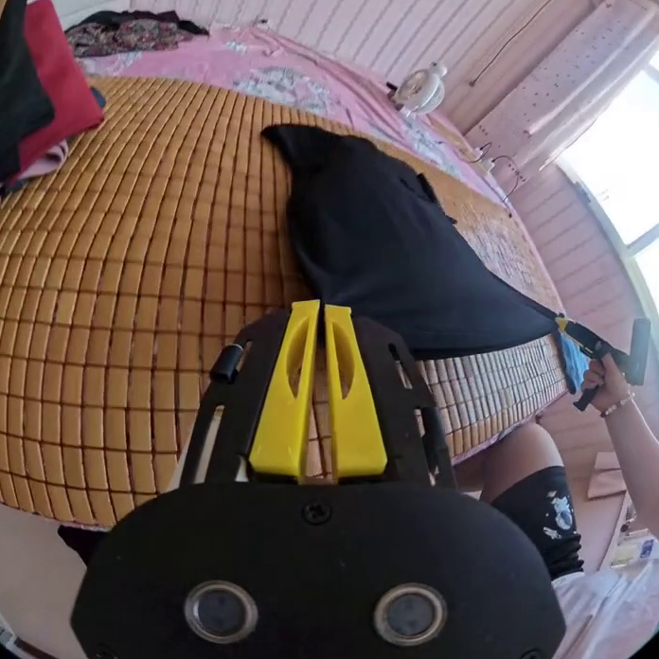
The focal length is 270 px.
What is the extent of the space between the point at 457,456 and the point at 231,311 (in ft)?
1.243

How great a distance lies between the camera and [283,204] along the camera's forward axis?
37.3 centimetres

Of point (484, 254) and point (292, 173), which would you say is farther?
point (484, 254)

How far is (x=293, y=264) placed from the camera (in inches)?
13.30

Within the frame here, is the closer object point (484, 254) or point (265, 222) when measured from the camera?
point (265, 222)

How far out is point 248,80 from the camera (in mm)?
507

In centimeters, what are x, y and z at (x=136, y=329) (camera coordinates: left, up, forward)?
(19.0, -0.5, 22.3)

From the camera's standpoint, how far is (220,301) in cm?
27.6

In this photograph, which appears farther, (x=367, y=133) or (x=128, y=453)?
(x=367, y=133)

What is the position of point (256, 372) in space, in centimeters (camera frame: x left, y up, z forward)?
(2.4, -1.4, 8.5)

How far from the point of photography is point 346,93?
2.404 ft

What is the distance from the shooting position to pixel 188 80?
1.301ft

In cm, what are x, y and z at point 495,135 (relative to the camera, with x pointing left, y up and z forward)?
(-119.1, 132.8, 133.2)

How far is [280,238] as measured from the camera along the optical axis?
346mm

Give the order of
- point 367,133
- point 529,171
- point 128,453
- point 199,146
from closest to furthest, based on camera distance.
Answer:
point 128,453 → point 199,146 → point 367,133 → point 529,171

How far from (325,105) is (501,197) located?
96.9 centimetres

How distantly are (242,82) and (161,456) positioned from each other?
0.826 metres

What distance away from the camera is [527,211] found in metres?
1.391

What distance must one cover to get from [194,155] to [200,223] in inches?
5.80

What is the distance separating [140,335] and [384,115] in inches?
41.42

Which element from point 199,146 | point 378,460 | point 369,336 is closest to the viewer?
point 378,460

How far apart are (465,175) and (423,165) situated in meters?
0.336

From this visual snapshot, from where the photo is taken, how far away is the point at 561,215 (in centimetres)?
120.0
